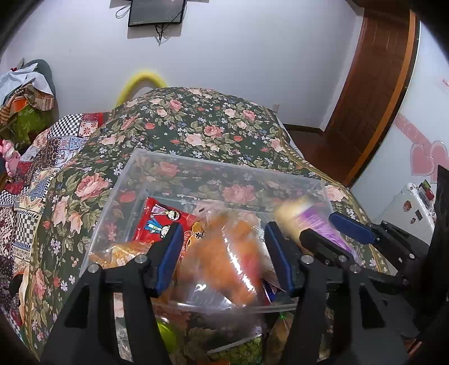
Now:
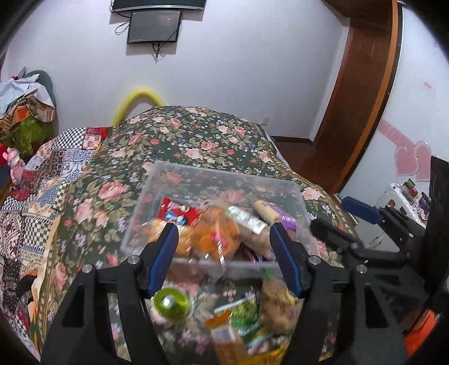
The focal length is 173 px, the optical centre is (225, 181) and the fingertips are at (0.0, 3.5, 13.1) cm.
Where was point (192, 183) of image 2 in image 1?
[189, 176]
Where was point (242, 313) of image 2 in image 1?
[243, 356]
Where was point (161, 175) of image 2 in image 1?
[152, 165]
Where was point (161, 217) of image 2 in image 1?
[142, 226]
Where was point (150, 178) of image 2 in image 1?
[124, 173]
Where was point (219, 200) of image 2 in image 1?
[221, 200]
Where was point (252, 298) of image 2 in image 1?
[258, 336]
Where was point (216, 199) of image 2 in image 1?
[218, 200]
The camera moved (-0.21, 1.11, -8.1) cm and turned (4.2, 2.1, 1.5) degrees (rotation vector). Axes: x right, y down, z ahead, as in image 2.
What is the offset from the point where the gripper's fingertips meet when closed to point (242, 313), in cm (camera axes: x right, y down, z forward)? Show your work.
Match in image 1: (243, 356)
Lens distortion: too large to triangulate
Depth ≈ 17.2 cm
Right of the camera ≈ 2.1 cm
Down from the camera ≈ 16.8 cm
Offset = (right, down, depth) − fingertips = (2.1, 16.8, 17.2) − (0.0, 3.5, 13.1) = (2.1, 13.3, 4.1) cm
Between the fingers? no
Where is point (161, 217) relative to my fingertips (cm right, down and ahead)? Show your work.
Match in image 1: (142, 226)
Lens distortion: too large to triangulate
Depth ≈ 25.1 cm
Right of the camera ≈ -9.9 cm
Down from the camera ≈ 5.6 cm
Offset = (right, down, depth) − fingertips = (-9.9, 5.6, 25.1) − (0.0, 3.5, 13.1) = (-9.9, 2.1, 12.0) cm
Between the fingers? no
